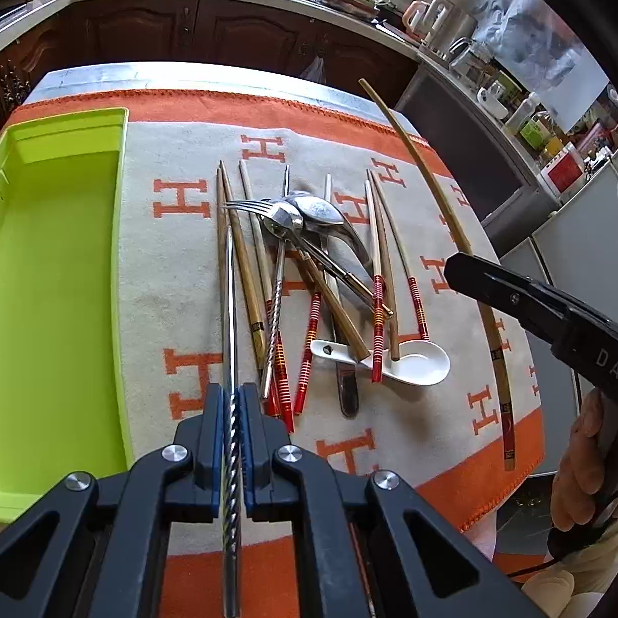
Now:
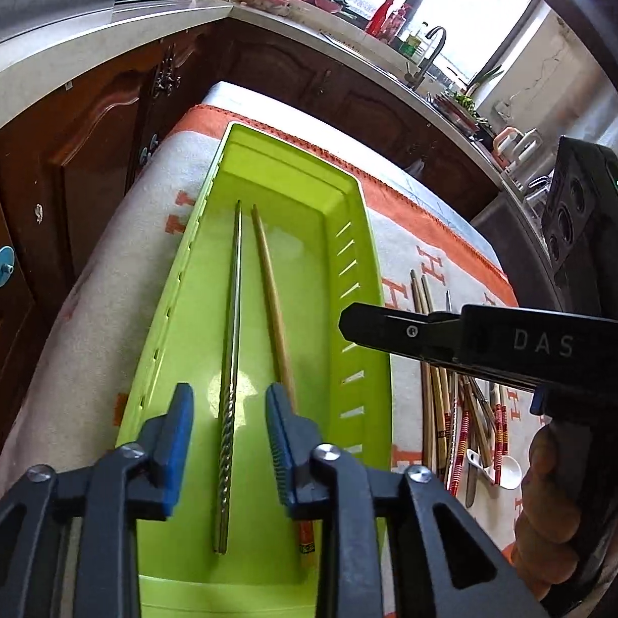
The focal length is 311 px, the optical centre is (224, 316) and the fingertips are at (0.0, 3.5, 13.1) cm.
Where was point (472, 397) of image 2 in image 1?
[323, 275]
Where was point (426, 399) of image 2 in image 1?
[226, 289]
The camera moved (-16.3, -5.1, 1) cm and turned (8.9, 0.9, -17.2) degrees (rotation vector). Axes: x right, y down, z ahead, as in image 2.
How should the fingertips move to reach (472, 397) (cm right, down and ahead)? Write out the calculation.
Match in image 1: (323, 275)
Lens distortion: too large to triangulate
Depth by eye ≈ 21.4 cm
Right of the camera ≈ 23.2 cm
Down from the camera ≈ 7.6 cm
Offset = (right, down, depth) − fingertips = (23.2, 7.6, 21.4) − (0.0, 3.5, 13.1) = (23.2, 4.1, 8.3) cm
If I closed now, would that point be between the fingertips? no
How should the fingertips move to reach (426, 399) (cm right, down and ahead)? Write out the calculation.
Match in image 1: (226, 289)
Lens distortion: too large to triangulate
Depth by eye ≈ 20.1 cm
Right of the camera ≈ 15.9 cm
Down from the camera ≈ 6.5 cm
Offset = (right, down, depth) − fingertips = (15.9, 6.5, 20.1) − (0.0, 3.5, 13.1) = (15.9, 3.0, 7.0) cm
If I closed now, would that point be between the fingertips? no
